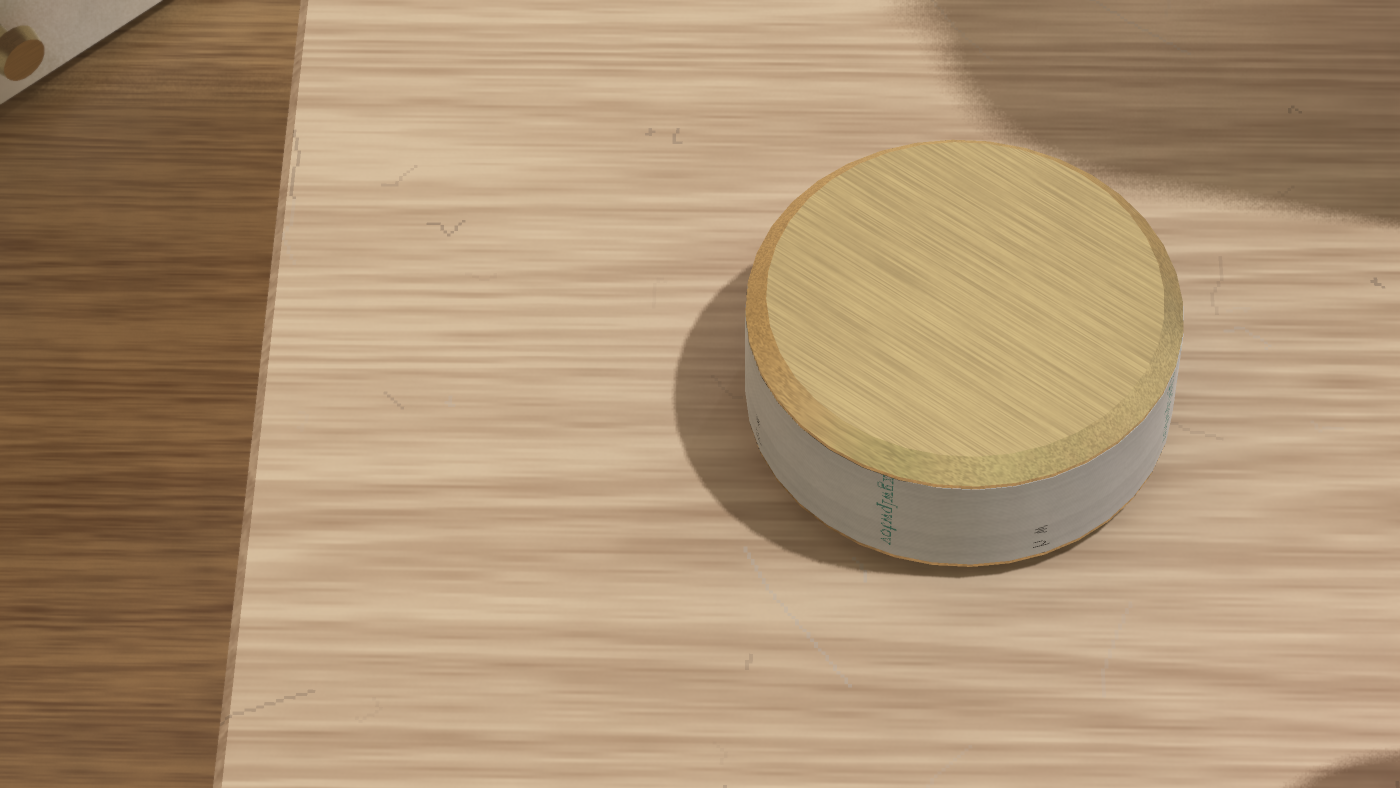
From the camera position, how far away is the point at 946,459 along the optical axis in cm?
74.7

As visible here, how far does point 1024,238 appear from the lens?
0.778 metres

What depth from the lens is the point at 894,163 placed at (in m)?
0.789

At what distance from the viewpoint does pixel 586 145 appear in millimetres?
839

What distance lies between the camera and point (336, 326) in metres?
0.811

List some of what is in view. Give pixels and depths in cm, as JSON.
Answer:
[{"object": "can", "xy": [962, 352], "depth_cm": 76.1}]

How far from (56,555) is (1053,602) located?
110.9 centimetres

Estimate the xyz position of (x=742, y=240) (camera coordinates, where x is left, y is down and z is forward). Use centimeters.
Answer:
(-0.9, -3.2, 82.3)

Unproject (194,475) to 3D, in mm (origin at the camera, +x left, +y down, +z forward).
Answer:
(234, 38, 1843)

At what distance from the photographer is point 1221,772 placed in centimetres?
74.6

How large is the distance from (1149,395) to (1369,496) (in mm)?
56

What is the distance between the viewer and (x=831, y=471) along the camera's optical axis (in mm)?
759

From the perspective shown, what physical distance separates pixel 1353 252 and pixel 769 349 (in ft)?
0.442

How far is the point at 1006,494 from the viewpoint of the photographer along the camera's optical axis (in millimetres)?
751

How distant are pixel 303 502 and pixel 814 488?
0.102 m
